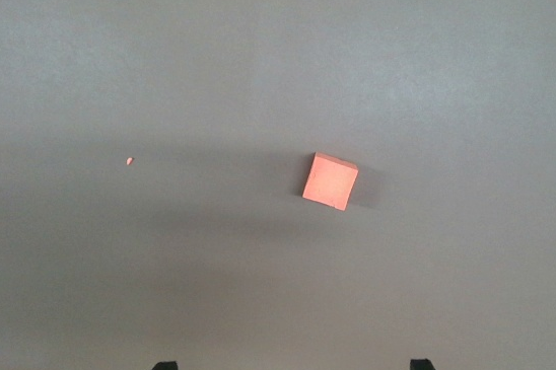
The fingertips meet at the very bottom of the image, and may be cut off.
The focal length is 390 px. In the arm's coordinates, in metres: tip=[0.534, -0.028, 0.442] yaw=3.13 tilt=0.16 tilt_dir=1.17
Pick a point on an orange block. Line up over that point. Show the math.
Orange block: pixel (331, 180)
Where the gripper would land: (327, 192)
Error right in the image ≈ 0.005 m
Error up in the image ≈ 0.016 m
Image right, in the arm's axes = (cos(yaw), sin(yaw)) = (cos(3.13), sin(3.13)) = (-1.000, 0.012)
Image up, in the arm's axes = (-sin(yaw), cos(yaw)) = (-0.012, -1.000)
Move = error right · image right + error up · image up = 0.005 · (-1.000, 0.012) + 0.016 · (-0.012, -1.000) = (-0.005, -0.016) m
New position = tip + move = (0.534, -0.028) + (-0.005, -0.016) = (0.529, -0.044) m
Length of the move = √((-0.005)² + (-0.016)²) = 0.017 m
Lined up before the move (within 0.02 m)? 0.017 < 0.02, so yes
